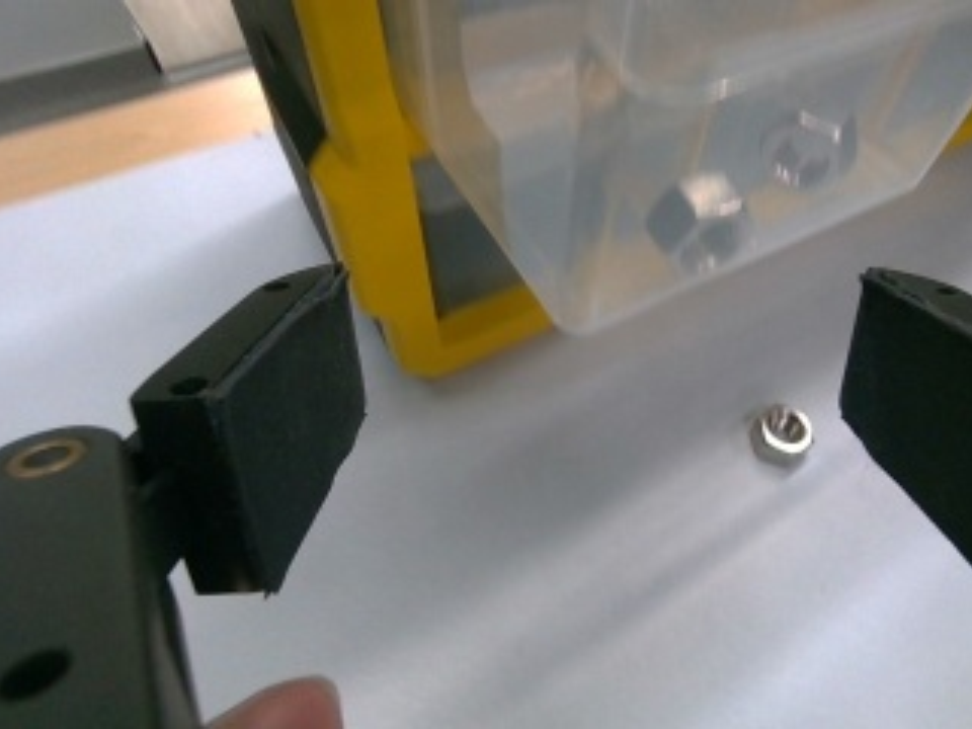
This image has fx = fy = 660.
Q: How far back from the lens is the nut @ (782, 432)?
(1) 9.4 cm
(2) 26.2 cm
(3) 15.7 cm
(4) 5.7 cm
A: (2) 26.2 cm
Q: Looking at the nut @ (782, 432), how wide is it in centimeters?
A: 2.4 cm
